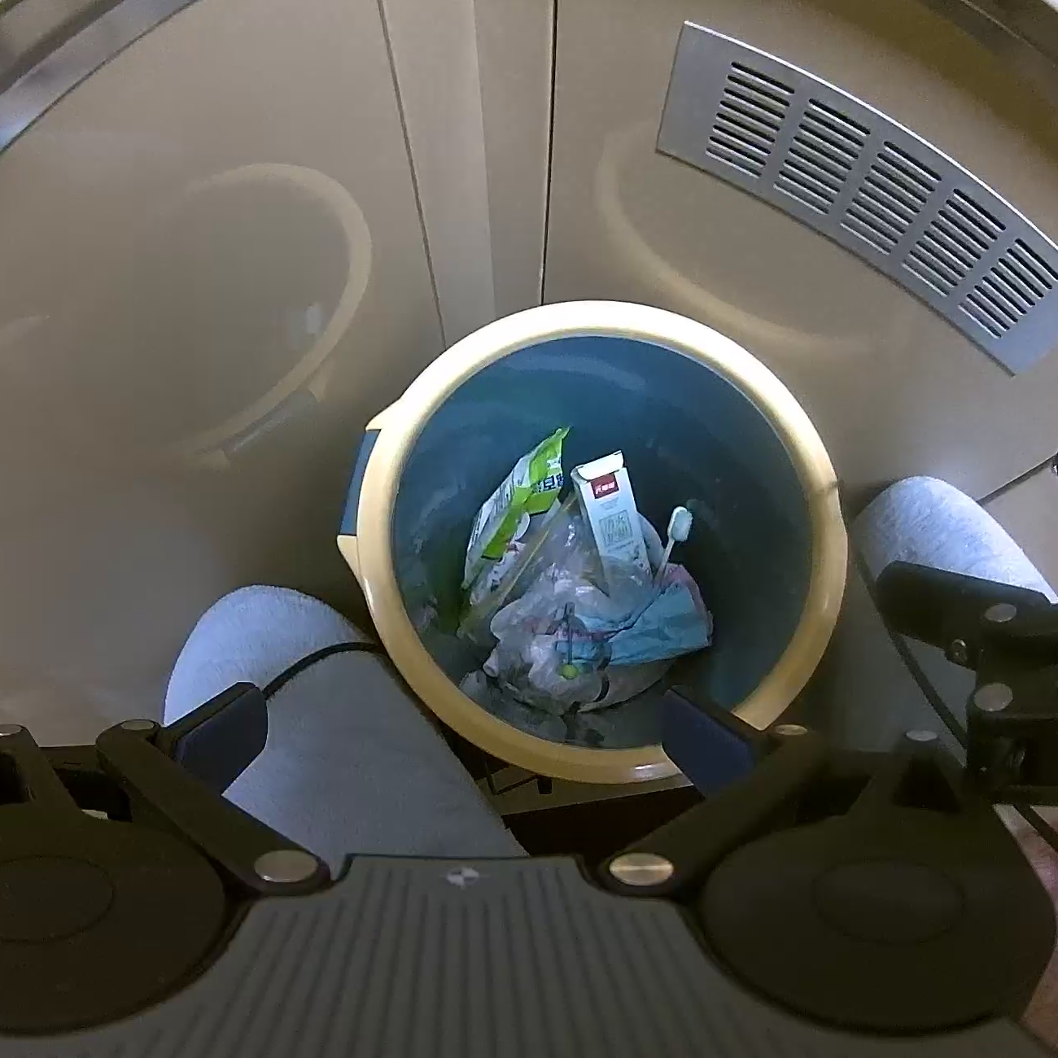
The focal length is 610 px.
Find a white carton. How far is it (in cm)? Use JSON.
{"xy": [609, 509], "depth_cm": 48.8}
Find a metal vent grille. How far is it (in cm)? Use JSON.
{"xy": [745, 115], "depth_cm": 20.2}
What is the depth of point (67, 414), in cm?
18.2
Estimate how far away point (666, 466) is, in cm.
47.2
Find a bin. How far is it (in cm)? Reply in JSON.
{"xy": [709, 431], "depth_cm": 40.4}
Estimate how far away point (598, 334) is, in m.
0.37
